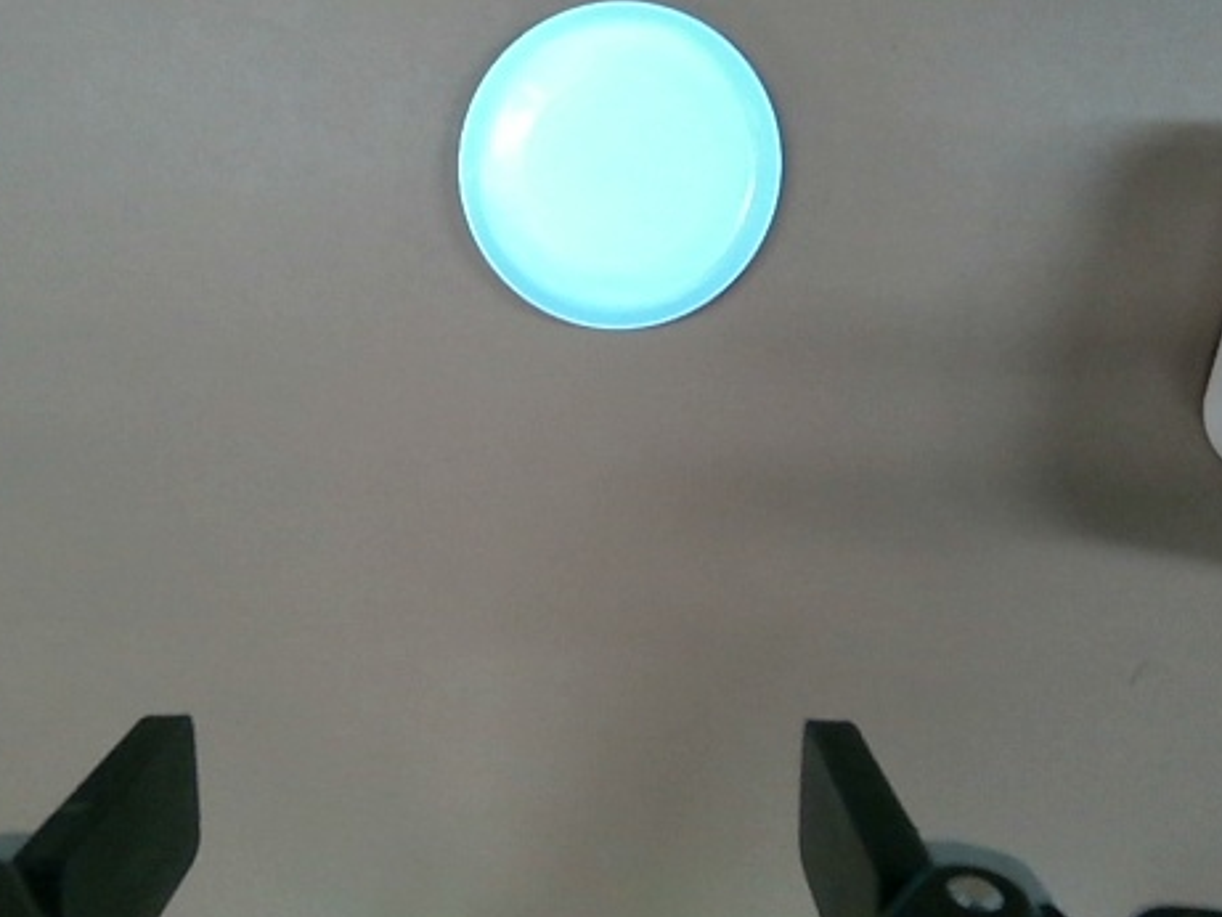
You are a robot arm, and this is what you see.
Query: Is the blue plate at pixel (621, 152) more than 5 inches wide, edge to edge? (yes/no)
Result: yes
